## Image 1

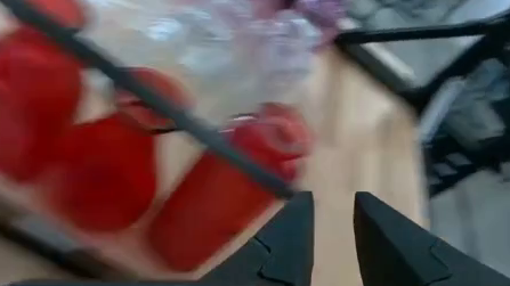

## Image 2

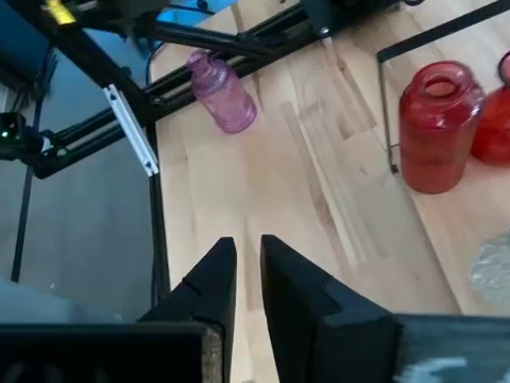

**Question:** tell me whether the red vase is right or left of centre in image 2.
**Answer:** right

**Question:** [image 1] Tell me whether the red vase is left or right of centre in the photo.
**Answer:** left

